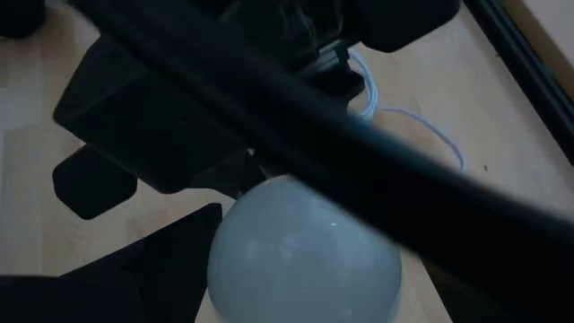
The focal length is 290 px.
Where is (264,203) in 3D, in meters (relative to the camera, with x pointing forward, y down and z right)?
(0.088, 0.012, -0.008)

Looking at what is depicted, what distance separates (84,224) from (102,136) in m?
0.300

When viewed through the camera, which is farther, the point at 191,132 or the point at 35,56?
the point at 35,56

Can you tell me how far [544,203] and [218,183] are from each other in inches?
13.36

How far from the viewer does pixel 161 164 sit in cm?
7.4

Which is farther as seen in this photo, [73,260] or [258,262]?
[73,260]

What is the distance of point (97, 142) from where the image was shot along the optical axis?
6.8cm

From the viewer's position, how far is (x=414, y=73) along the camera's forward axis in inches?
14.05

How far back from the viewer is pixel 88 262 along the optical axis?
29.0 cm

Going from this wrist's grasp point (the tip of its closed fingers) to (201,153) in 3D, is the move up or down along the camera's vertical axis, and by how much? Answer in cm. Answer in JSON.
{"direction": "up", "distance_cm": 2.1}

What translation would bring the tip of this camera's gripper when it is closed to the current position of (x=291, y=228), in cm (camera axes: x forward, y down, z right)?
(-2.6, 0.0, -1.0)

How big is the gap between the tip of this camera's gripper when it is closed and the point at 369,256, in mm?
31

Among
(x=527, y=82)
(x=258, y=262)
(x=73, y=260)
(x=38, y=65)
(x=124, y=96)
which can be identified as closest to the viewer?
(x=124, y=96)

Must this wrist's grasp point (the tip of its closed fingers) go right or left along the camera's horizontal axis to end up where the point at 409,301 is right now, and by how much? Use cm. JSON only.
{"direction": "right", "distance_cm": 10.2}

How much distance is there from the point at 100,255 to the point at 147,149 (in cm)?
28.7

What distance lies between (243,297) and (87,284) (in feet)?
0.152

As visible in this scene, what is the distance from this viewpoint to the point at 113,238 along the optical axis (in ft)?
0.976

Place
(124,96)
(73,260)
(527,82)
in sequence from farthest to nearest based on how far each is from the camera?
(527,82), (73,260), (124,96)

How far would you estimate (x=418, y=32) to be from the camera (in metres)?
0.113

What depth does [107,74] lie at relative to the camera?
6.5cm

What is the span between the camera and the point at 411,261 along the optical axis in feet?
0.931

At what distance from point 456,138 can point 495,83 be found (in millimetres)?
94

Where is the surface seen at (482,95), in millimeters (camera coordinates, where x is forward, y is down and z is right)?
(344, -80, 230)

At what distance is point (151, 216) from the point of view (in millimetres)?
304

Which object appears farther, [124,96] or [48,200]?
[48,200]

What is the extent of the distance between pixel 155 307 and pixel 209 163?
3.5 cm

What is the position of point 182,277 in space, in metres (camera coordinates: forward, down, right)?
(0.076, 0.030, -0.028)
